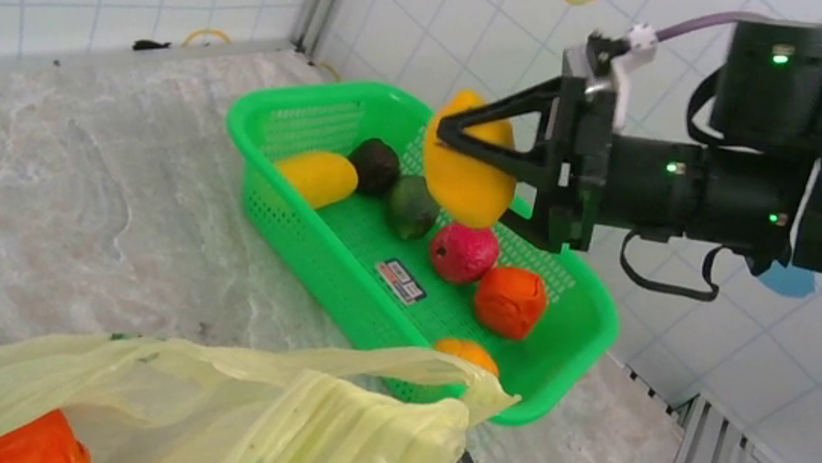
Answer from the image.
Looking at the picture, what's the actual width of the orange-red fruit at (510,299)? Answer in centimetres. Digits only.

7.1

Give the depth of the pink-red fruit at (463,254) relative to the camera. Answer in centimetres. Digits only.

60.1

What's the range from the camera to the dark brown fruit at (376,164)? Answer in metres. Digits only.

0.636

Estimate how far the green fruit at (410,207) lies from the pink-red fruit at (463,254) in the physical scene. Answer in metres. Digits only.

0.076

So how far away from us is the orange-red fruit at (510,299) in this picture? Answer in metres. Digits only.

0.581

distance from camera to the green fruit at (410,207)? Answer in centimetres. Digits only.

62.1

